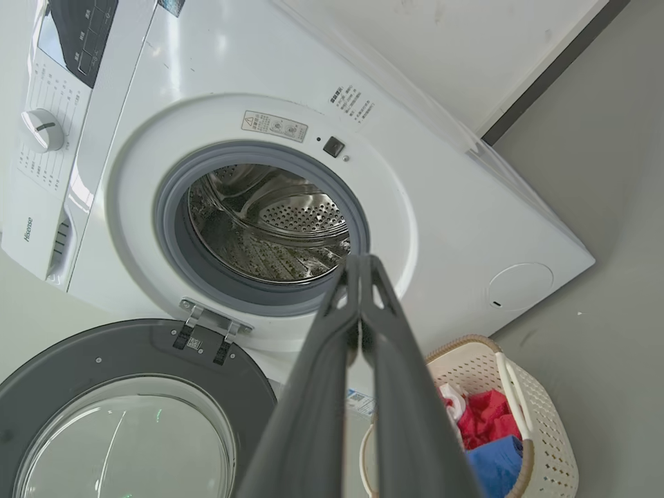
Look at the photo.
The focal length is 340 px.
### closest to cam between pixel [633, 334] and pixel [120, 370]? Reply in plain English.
That's pixel [633, 334].

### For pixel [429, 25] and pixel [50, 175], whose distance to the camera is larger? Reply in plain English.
Pixel [429, 25] is deeper.

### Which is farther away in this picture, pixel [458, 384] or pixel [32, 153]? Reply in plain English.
The more distant is pixel [458, 384].

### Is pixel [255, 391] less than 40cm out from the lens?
no

